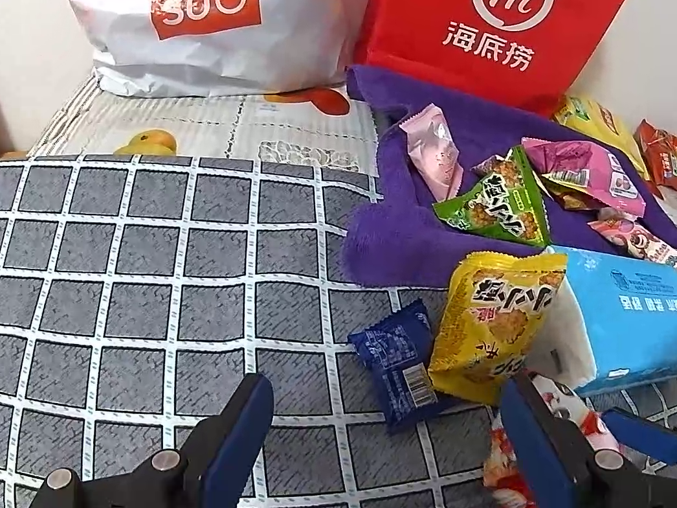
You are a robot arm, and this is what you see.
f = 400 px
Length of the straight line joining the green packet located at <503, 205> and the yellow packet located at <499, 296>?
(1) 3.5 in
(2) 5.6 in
1
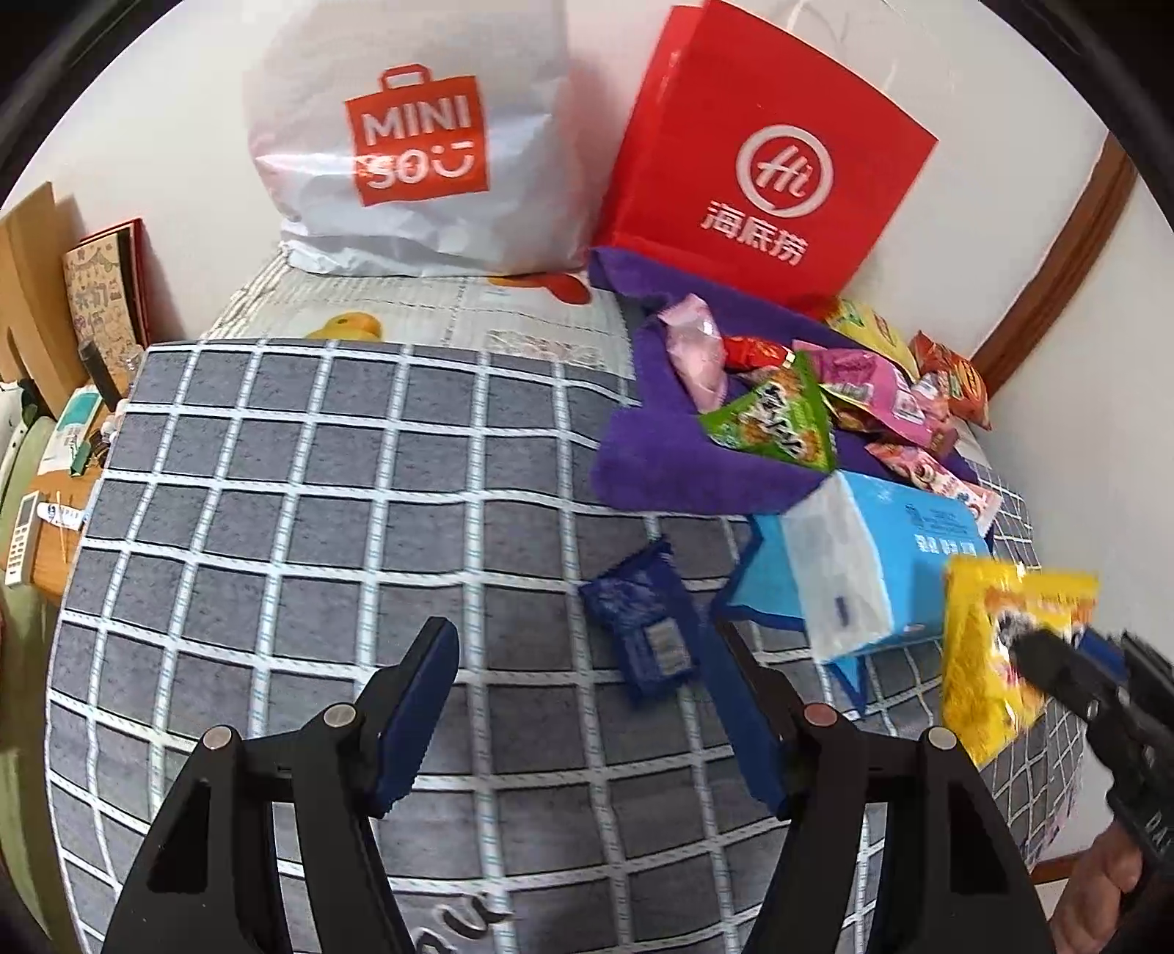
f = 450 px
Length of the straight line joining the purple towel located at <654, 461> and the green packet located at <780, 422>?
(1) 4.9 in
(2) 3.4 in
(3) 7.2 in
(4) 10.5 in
2
